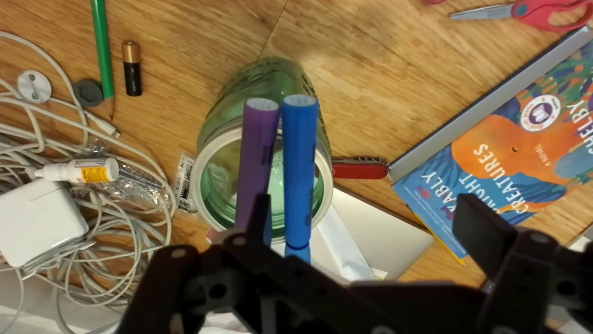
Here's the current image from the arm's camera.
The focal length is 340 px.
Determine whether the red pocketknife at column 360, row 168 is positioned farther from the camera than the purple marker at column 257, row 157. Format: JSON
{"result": true}

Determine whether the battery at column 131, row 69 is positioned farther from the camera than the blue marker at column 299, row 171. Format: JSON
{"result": true}

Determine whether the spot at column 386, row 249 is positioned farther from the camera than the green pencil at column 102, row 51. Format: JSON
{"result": true}

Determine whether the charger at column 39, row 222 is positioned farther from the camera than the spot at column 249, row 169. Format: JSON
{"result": true}

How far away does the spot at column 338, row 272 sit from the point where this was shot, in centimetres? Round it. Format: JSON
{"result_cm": 40}

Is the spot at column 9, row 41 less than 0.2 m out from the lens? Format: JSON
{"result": false}

